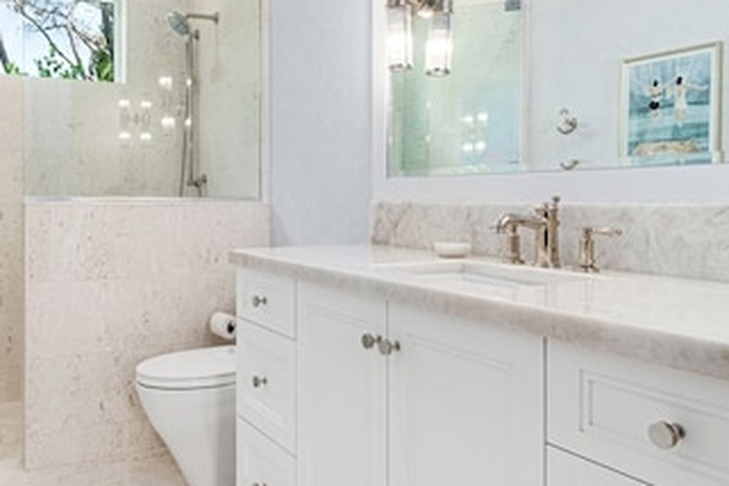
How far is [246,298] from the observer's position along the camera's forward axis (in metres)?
1.79

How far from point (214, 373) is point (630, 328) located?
1.59 meters

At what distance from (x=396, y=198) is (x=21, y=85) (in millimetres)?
2018

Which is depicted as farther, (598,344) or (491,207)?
(491,207)

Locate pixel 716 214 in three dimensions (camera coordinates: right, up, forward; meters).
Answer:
(0.64, 0.06, 1.31)

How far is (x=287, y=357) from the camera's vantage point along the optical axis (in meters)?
1.61

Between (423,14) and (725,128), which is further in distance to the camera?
(423,14)

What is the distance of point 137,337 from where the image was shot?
8.23 feet

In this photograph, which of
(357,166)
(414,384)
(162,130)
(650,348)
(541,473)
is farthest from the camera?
(162,130)

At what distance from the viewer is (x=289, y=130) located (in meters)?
2.63

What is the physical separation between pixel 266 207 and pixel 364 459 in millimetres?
1616

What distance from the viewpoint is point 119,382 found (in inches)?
97.6

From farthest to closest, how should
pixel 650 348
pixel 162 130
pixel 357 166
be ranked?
1. pixel 162 130
2. pixel 357 166
3. pixel 650 348

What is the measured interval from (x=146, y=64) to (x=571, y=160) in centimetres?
202

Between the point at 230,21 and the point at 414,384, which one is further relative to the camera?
the point at 230,21

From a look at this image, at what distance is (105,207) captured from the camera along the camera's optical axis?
7.96 ft

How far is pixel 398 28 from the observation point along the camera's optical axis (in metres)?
2.06

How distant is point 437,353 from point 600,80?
0.78 metres

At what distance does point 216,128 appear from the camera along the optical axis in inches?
114

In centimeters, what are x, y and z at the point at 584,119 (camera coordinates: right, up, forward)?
(49, 29, 156)

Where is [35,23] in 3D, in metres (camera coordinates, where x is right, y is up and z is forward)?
(-1.49, 0.99, 2.71)

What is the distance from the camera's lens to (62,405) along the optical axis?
2.37 m

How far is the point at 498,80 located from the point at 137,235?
4.94 ft
